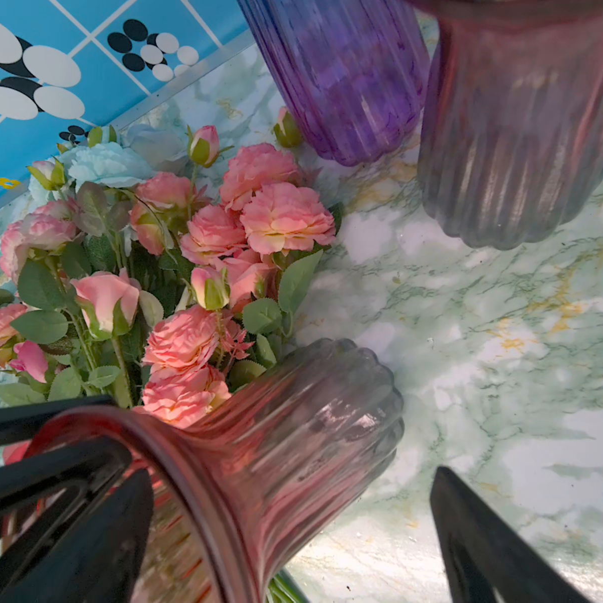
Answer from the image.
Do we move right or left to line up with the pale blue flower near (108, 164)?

left

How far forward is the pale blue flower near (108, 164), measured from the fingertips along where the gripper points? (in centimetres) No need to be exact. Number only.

24

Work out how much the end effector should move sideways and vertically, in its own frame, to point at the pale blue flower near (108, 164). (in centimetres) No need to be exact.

left by 15; up by 5

